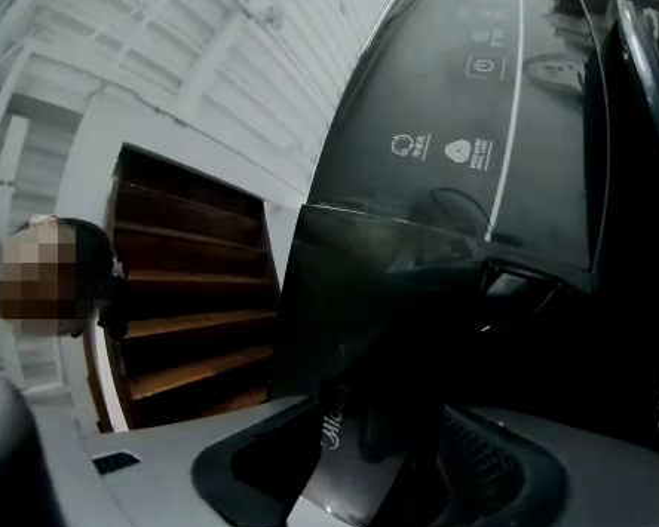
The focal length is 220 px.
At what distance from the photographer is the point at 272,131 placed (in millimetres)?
2212

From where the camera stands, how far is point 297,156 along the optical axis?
2.611 meters

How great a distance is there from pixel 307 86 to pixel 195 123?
5.539 ft

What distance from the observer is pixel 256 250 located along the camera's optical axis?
76.25 inches

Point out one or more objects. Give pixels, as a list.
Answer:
- control panel (480, 150)

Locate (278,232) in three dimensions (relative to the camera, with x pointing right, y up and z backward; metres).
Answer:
(-0.476, 0.290, -2.103)

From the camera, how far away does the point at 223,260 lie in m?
1.675

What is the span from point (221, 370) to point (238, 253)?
0.899 m

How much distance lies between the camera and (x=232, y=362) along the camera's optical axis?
134.1 centimetres

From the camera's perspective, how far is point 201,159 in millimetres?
1471

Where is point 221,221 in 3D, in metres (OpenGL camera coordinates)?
(-0.857, 0.335, -1.756)

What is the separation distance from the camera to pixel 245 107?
74.24 inches

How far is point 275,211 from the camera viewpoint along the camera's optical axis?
219.1cm
